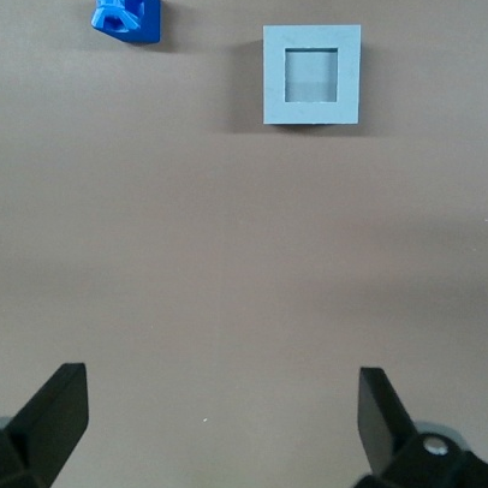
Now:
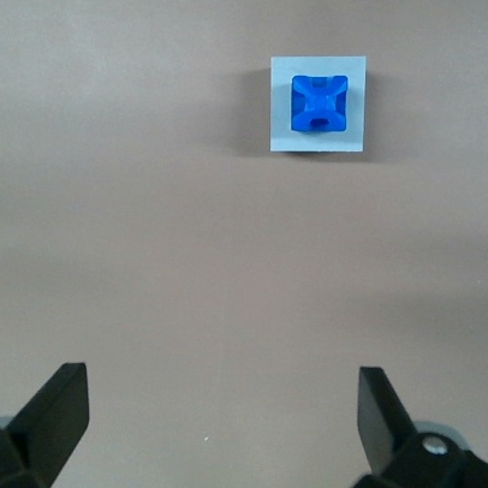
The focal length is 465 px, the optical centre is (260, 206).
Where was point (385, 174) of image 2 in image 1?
[380, 145]
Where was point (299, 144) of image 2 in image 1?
[294, 117]
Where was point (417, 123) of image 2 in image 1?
[411, 91]
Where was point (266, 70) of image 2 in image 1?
[258, 39]
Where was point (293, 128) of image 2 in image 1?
[287, 100]
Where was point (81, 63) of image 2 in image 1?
[61, 36]
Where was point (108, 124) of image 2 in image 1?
[93, 100]
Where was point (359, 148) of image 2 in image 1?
[355, 120]
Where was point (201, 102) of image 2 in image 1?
[189, 75]
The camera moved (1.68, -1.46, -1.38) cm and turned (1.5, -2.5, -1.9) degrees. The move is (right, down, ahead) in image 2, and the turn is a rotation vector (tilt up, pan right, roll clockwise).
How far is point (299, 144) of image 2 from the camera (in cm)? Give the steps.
In image 1: (294, 117)
Lens distortion: small
Without the rotation = (294, 117) rotated by (-1.5, 2.5, 1.9) degrees = (317, 131)
Parallax in x = 317 - 299 = 18 px
Pixels from centre = 317 - 260 = 57 px
Depth = (focal length × move right - pixels from centre × move ahead) / parallax = (465 × 1.68 - 57 × (-1.38)) / 18 = (781.2 - (-78.66)) / 18 = 859.86 / 18 = 47.8 cm
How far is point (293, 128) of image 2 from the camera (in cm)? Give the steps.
In image 1: (287, 100)
Lens distortion: small
Without the rotation = (287, 100) rotated by (-1.5, 2.5, 1.9) degrees = (311, 114)
Parallax in x = 311 - 293 = 18 px
Pixels from centre = 311 - 260 = 51 px
Depth = (focal length × move right - pixels from centre × move ahead) / parallax = (465 × 1.68 - 51 × (-1.38)) / 18 = (781.2 - (-70.38)) / 18 = 851.58 / 18 = 47.3 cm
